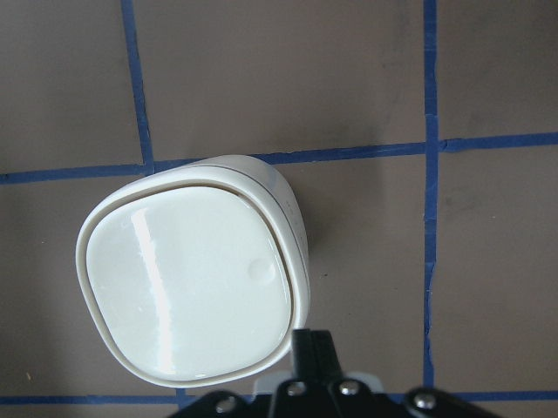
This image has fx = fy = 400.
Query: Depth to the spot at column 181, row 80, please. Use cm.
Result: About 33.9 centimetres from the camera.
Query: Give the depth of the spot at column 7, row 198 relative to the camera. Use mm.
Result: Around 372 millimetres.
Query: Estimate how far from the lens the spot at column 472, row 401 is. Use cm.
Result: Looks like 38.7 centimetres.
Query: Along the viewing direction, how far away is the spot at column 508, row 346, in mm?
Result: It's 371 millimetres away.
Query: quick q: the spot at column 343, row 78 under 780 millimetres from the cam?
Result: yes
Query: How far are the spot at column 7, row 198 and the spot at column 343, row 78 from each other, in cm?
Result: It comes to 32.3 centimetres.
